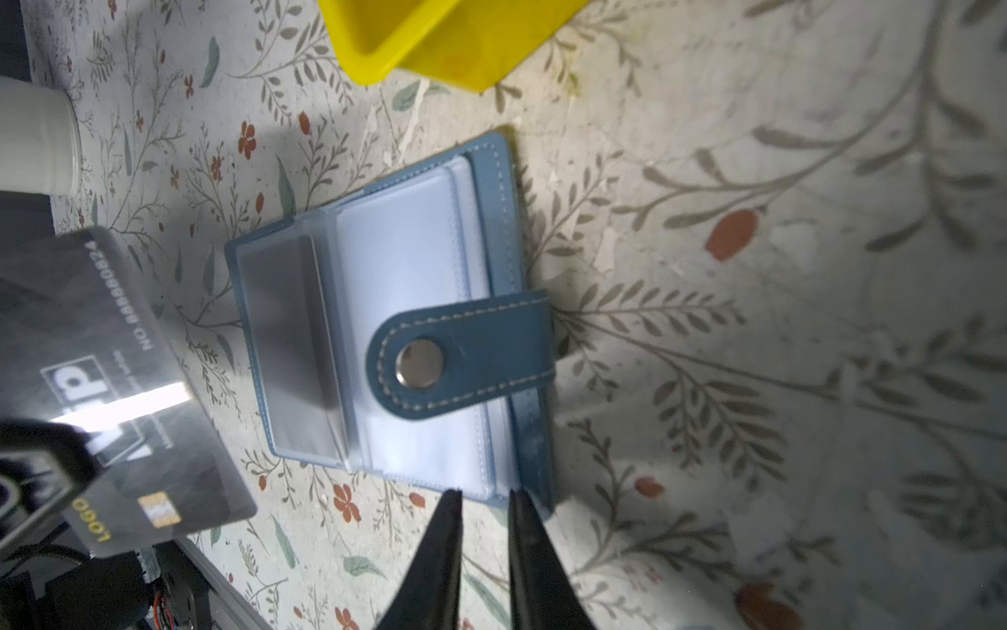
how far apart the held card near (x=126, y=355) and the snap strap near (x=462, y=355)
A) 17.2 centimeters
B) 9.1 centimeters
B
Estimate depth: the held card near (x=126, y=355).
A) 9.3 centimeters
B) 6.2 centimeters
A
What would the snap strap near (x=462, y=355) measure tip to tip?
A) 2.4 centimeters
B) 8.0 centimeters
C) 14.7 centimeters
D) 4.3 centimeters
D
